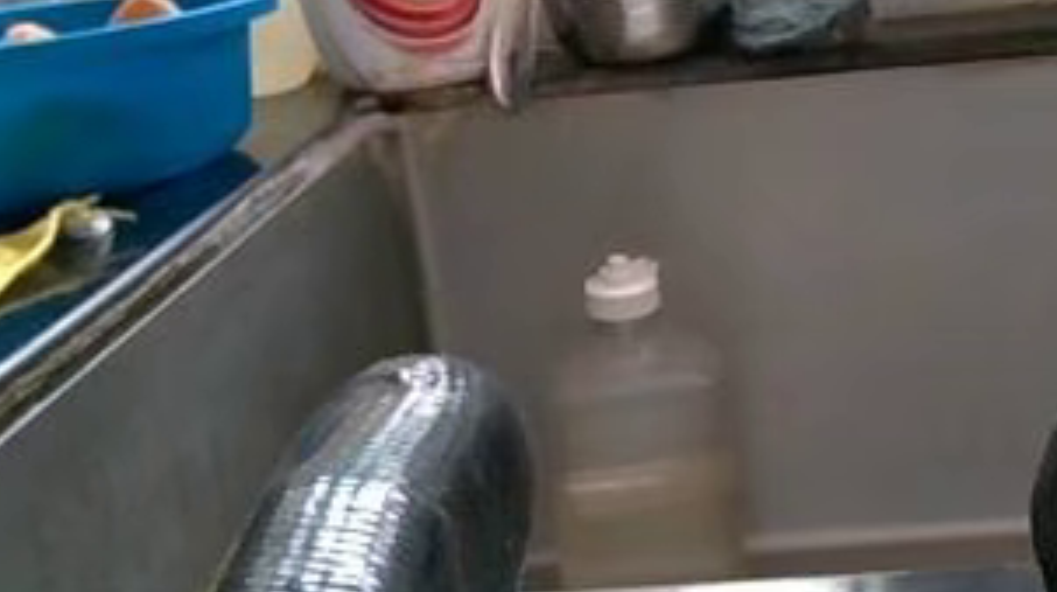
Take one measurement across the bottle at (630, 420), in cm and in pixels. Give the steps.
Real span: about 6.8 cm
Endpoints: (554, 423), (725, 417)
Span in the image = sqrt((725 - 554)^2 + (423 - 417)^2) = 171 px
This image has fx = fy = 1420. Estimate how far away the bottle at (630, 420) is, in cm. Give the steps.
Distance = focal length * real span / span in the image = 1420 * 6.8 / 171 = 56.5 cm
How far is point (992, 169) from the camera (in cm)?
57.3
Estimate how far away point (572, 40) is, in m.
0.576
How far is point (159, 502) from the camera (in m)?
0.346
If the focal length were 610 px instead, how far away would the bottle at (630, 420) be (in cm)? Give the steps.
Distance = focal length * real span / span in the image = 610 * 6.8 / 171 = 24.3 cm
